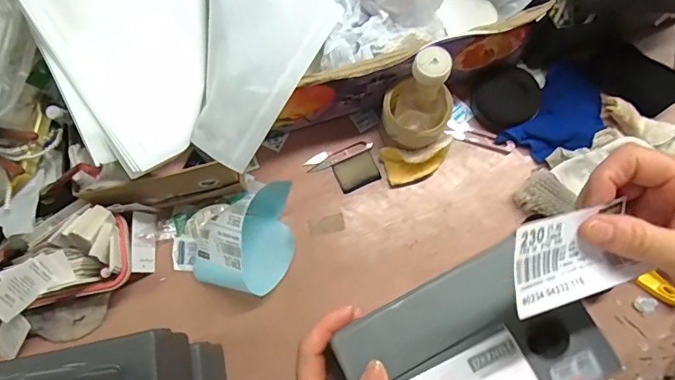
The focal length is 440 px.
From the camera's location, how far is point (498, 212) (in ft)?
2.00

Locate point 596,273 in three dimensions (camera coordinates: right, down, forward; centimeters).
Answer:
(15.0, 4.8, 25.5)

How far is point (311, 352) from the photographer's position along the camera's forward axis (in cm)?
29.3

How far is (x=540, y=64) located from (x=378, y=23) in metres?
0.27

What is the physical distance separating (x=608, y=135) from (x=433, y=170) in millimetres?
236

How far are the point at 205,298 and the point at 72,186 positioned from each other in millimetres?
214

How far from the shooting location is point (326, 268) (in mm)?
587

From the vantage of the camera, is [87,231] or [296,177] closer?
[87,231]

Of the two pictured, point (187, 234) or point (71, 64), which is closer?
point (71, 64)

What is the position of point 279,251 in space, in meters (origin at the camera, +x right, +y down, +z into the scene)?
(-0.076, 0.080, 0.581)

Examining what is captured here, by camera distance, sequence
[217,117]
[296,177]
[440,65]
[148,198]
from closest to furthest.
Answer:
[440,65] < [217,117] < [148,198] < [296,177]

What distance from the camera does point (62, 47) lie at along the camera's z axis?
0.49 meters

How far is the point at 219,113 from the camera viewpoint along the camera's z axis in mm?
517

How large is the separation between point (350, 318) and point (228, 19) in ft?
1.22

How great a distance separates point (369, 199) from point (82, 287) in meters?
0.39

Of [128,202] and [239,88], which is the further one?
[128,202]

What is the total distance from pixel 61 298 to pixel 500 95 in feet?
2.07

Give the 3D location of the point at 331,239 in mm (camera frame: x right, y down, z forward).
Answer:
(-7, 67, 595)

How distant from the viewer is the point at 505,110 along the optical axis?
610mm

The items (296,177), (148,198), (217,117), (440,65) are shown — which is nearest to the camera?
(440,65)

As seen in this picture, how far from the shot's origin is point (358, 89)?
0.58m

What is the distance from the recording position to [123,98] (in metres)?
0.50

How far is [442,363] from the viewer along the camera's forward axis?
280 mm
